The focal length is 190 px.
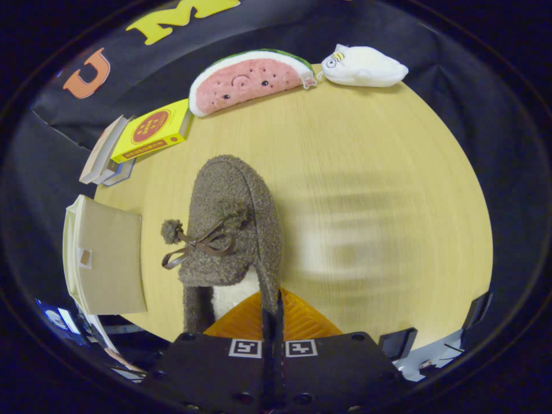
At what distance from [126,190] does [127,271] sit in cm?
27.9

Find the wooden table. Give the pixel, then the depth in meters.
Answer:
(394, 172), 0.235 meters

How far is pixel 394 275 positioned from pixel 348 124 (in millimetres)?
289

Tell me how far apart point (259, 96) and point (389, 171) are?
33.7cm

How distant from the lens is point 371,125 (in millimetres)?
270

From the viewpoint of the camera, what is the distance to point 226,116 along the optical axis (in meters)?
0.380

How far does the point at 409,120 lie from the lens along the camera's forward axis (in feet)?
0.818

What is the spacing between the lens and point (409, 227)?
8.07 inches

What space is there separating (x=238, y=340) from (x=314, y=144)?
1.005 ft

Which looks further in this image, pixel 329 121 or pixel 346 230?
pixel 329 121

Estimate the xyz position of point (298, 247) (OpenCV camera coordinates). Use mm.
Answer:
(30, 62, 242)

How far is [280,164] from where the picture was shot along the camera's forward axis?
0.964 feet

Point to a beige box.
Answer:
(106, 256)

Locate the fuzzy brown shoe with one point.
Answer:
(233, 224)

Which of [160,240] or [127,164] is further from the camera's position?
[127,164]

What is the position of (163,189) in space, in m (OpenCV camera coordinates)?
(-0.252, -0.046, 0.359)

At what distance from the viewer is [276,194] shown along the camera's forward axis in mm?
280

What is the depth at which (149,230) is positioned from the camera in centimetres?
33.3

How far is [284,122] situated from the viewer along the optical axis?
12.77 inches

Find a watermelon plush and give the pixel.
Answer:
(250, 80)

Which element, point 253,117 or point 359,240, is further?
point 253,117
